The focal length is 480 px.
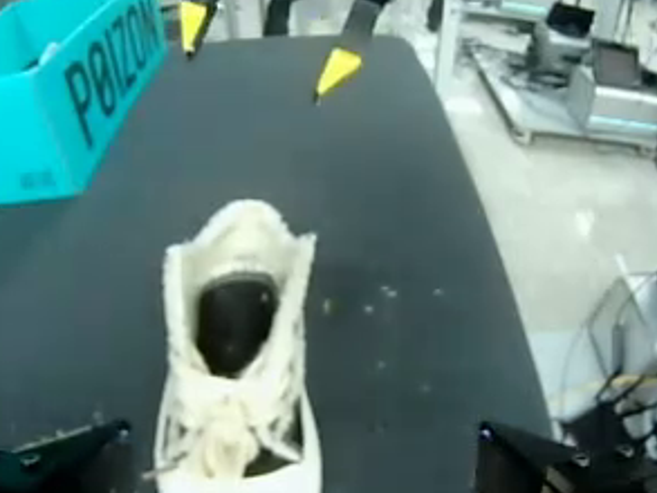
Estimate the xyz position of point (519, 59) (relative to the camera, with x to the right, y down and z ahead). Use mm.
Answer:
(1045, -1022, 2302)

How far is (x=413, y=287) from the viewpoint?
381 millimetres

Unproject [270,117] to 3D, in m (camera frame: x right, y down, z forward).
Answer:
(-0.070, -0.158, 0.563)

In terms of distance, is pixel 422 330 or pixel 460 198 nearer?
pixel 422 330

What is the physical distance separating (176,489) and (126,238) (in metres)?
0.262

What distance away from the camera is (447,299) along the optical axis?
373mm

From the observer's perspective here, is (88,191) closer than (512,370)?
No

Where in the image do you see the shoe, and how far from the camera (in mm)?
(238,386), 223 mm

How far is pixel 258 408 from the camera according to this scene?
22.7cm

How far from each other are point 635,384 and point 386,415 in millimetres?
857

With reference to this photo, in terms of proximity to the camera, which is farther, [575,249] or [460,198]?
[575,249]

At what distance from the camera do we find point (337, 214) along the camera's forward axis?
1.446ft

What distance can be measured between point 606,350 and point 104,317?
103.0cm

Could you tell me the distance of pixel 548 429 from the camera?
0.973 feet

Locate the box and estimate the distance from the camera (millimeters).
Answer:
(32, 95), 367 millimeters

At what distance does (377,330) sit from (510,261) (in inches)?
44.86

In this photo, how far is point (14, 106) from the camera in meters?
0.369

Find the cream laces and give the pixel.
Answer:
[234, 435]

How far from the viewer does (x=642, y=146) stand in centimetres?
181.9

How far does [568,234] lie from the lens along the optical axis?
1.463 m
